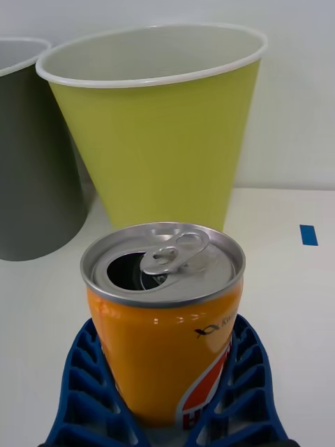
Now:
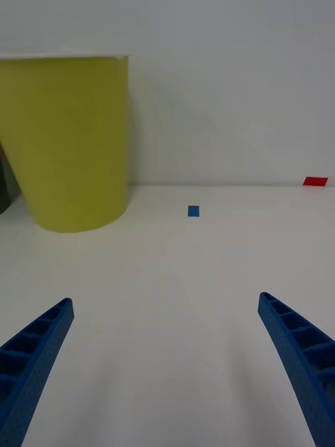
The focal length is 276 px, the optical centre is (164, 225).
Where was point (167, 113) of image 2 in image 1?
[285, 103]
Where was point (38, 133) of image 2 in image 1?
[144, 172]
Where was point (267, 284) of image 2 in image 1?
out of view
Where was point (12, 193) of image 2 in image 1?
[88, 196]
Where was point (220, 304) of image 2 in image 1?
out of view
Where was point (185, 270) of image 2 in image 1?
[319, 342]
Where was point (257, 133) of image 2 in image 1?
out of view
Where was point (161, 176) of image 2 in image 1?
[260, 176]
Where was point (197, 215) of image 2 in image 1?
[315, 243]
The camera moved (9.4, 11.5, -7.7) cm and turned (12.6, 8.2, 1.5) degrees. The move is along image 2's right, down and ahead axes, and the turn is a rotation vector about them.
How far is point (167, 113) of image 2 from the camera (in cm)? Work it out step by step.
Same point in image 1: (285, 103)
Lens distortion: small
Without the rotation = (285, 103) rotated by (-12.6, -8.2, -1.5) degrees = (232, 172)
Shift in x = 232 − 167 = 65 px
Pixels from centre = 232 − 164 = 68 px
Depth = (focal length × move right − pixels from centre × move ahead) ÷ shift = (276 × 9.4 − 68 × (-7.7)) ÷ 65 = (2594.4 − (-523.6)) ÷ 65 = 3118 ÷ 65 = 48.0 cm
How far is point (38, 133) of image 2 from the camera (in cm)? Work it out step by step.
Same point in image 1: (144, 172)
Lens distortion: small
Without the rotation = (144, 172) rotated by (-12.6, -8.2, -1.5) degrees = (104, 234)
Shift in y = 234 − 133 = 101 px
Pixels from centre = 234 − 225 = 9 px
Depth = (focal length × move down − pixels from centre × move ahead) ÷ shift = (276 × 11.5 − 9 × (-7.7)) ÷ 101 = (3174 − (-69.3)) ÷ 101 = 3243.3 ÷ 101 = 32.1 cm
